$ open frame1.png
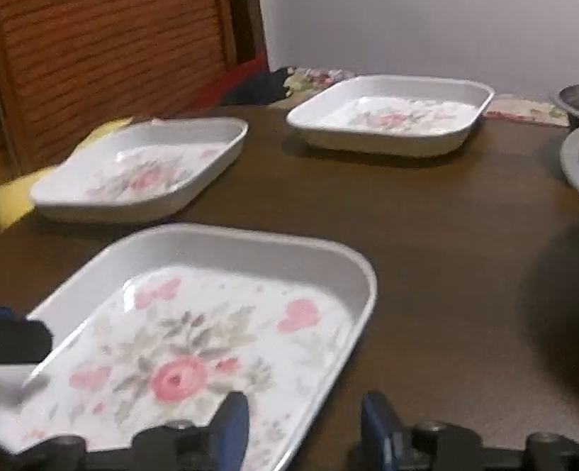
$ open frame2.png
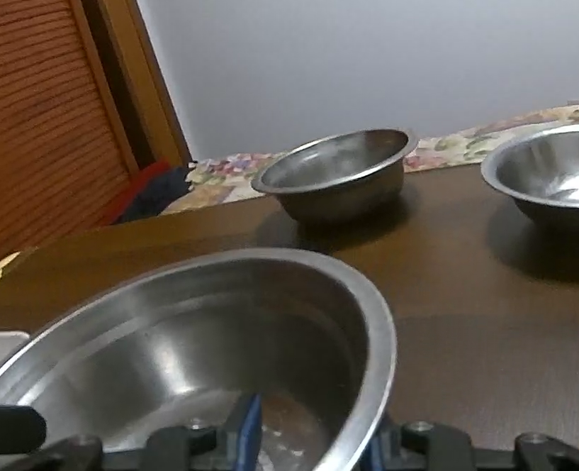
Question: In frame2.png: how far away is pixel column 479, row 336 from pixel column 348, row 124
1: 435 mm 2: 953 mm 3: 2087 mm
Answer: 3: 2087 mm

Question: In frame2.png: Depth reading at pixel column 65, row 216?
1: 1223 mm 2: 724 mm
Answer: 1: 1223 mm

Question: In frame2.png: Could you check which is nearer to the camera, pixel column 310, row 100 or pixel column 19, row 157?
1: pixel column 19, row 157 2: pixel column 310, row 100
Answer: 1: pixel column 19, row 157

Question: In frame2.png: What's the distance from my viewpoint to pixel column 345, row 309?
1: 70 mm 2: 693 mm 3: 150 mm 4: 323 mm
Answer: 3: 150 mm

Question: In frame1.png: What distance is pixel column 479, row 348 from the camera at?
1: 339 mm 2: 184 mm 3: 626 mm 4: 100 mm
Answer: 2: 184 mm

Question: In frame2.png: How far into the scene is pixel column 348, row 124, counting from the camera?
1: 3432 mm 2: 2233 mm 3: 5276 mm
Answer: 2: 2233 mm

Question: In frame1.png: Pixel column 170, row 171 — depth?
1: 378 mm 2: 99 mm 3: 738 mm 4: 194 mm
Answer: 1: 378 mm

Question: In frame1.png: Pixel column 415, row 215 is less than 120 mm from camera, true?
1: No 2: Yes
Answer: 1: No

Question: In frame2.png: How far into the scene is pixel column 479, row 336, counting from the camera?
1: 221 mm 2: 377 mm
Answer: 1: 221 mm

